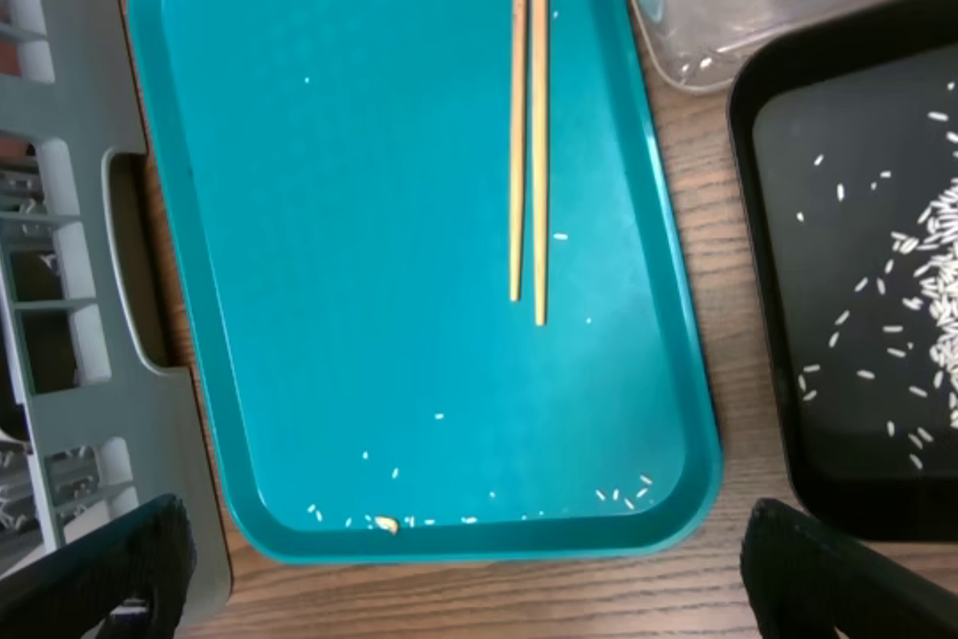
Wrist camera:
For the fingers to line up with the black tray at (905, 41), the hand should shift 16.4 cm right.
The separation between the fingertips and the teal tray at (437, 416) measures 22.5 cm.
In the pointing direction, the distance still to close between the jaws and the black tray at (905, 41) is 16.6 cm.
